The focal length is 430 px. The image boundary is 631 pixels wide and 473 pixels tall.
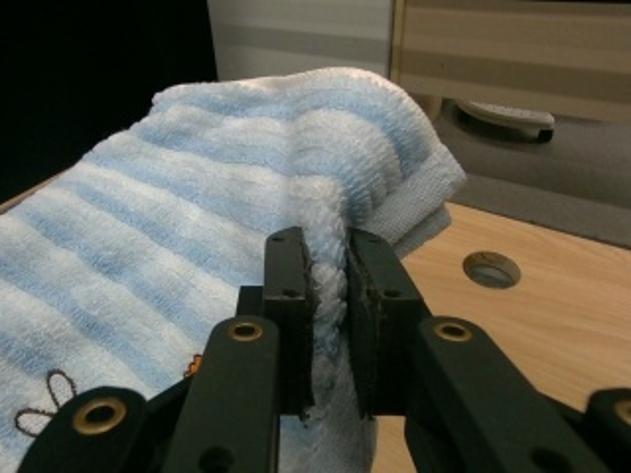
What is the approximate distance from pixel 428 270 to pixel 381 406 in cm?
32.9

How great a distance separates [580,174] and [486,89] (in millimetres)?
523

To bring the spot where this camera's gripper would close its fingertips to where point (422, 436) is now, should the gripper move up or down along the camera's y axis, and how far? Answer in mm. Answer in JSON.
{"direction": "down", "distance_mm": 24}

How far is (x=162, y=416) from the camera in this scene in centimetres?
5.9

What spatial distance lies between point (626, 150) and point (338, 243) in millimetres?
1934

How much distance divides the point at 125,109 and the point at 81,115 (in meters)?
0.15

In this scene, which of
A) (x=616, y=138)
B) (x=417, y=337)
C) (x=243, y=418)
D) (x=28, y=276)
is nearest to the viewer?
(x=243, y=418)

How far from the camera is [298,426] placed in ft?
0.28

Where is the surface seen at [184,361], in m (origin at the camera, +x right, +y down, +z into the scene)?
(-0.032, 0.030, 0.101)

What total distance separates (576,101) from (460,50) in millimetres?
339

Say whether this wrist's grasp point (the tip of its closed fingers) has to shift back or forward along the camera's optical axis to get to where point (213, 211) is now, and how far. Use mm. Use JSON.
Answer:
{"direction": "forward", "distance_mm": 27}

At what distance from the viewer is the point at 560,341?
33.5cm

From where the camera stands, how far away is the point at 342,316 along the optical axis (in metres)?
0.09

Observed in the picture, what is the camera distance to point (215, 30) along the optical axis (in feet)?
4.87

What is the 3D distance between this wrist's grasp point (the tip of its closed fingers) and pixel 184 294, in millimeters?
39

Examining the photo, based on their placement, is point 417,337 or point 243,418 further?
point 417,337

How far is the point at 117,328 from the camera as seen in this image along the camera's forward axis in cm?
11.2

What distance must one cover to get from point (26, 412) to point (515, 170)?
1.68 metres

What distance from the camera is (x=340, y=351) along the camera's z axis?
0.09 metres

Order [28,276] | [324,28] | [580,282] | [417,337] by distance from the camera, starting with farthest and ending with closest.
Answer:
[324,28] → [580,282] → [28,276] → [417,337]

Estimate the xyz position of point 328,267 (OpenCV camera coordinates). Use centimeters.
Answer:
(0.3, 0.7, 9.6)

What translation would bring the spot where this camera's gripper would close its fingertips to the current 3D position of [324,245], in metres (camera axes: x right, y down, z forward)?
(0.001, -0.006, -0.015)

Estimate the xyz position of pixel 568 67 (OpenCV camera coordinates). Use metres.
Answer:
(0.657, -0.439, 1.158)

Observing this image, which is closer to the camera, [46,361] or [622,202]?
[46,361]

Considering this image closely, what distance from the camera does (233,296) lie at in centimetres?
11.2

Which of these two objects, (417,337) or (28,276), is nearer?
(417,337)

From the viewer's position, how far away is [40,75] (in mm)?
1000
